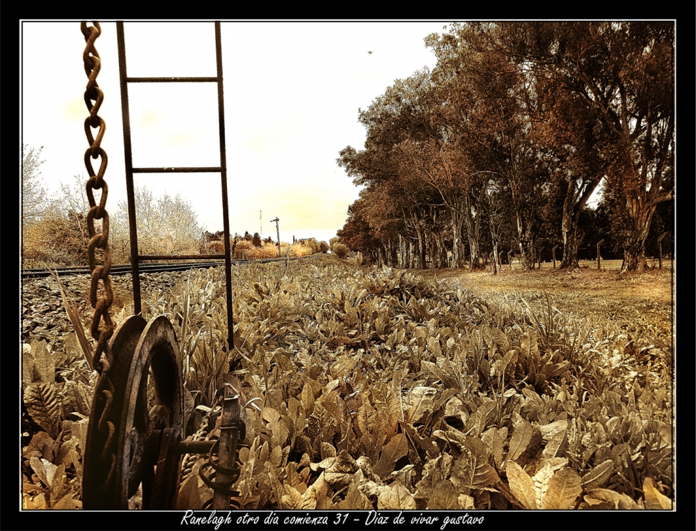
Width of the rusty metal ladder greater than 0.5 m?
nope
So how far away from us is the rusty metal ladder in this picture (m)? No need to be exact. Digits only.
1.5
